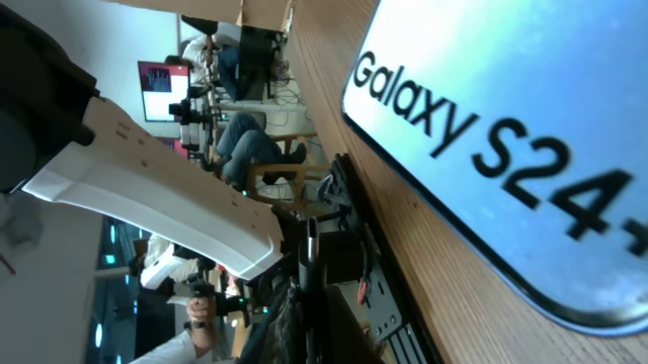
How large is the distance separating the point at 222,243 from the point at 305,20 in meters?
0.525

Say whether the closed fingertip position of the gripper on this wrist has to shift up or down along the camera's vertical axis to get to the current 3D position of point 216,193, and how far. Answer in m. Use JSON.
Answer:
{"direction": "up", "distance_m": 0.024}

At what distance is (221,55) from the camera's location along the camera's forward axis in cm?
329.2

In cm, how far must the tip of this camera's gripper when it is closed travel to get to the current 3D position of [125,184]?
17.2

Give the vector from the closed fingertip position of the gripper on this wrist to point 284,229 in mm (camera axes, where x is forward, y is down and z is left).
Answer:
(241, 15, 38)

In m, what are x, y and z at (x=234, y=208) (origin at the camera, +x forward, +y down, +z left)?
(0.279, 0.024, 0.073)

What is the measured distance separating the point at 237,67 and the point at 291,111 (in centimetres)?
70.5

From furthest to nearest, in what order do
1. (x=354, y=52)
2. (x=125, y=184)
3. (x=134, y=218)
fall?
(x=354, y=52) > (x=134, y=218) > (x=125, y=184)

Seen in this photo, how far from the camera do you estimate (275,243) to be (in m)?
0.303

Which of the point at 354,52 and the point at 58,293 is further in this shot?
the point at 58,293

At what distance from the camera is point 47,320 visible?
375.4cm

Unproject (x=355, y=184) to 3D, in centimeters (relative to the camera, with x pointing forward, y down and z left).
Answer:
(46.1, 0.5, -4.9)

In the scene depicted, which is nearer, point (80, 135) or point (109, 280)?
point (80, 135)

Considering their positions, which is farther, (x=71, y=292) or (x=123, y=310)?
(x=123, y=310)

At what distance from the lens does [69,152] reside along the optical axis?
18.0cm

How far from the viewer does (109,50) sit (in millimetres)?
3520

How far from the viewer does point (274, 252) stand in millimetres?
297

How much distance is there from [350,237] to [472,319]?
16.1 cm

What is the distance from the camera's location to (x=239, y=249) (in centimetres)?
28.2

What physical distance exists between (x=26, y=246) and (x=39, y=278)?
1.551ft

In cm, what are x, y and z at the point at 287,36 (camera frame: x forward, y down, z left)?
(75.9, -33.4, 7.9)

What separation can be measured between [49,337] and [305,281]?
16.540 feet

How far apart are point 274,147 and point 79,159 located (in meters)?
2.110

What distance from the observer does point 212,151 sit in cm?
270.9

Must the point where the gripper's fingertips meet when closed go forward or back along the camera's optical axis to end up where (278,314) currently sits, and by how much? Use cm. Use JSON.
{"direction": "back", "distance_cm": 2.4}

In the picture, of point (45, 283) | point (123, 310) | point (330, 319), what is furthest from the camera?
point (123, 310)

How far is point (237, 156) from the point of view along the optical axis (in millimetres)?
2136
